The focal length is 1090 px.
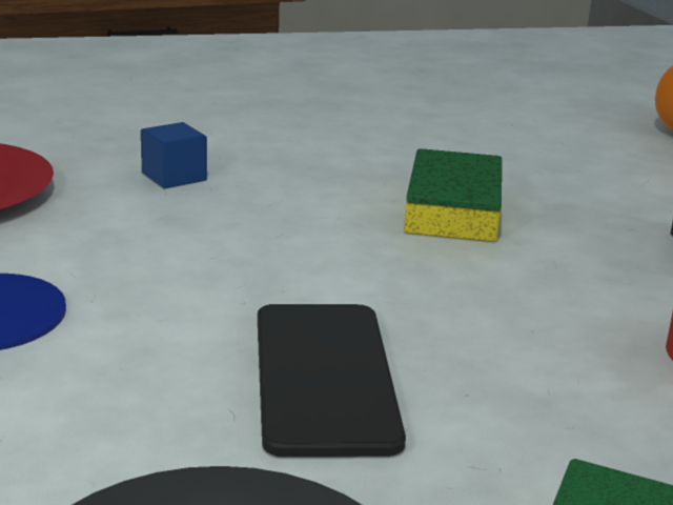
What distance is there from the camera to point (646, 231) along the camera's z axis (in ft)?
2.67

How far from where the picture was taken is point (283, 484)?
49.5 cm

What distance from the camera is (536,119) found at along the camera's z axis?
3.452 ft

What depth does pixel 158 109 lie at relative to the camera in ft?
3.37

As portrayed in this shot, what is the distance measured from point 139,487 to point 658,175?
594 millimetres

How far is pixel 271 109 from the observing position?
1042 millimetres

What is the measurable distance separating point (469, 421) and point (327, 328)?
10.9 cm

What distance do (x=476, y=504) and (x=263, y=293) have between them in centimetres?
23.5

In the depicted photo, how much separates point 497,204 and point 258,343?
22.9 cm

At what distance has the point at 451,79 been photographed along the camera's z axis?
3.825ft

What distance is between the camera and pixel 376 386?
585mm

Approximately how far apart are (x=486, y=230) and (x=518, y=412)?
0.723ft

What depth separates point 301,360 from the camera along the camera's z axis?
23.87 inches

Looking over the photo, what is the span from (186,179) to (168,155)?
0.03 m

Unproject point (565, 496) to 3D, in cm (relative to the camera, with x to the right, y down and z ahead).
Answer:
(9.9, 10.5, 47.2)

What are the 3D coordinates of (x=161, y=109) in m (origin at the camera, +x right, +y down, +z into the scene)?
(-0.166, -0.135, 1.027)

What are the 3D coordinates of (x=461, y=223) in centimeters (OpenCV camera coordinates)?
(8.9, -2.1, 78.0)

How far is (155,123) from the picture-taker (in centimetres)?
99.0
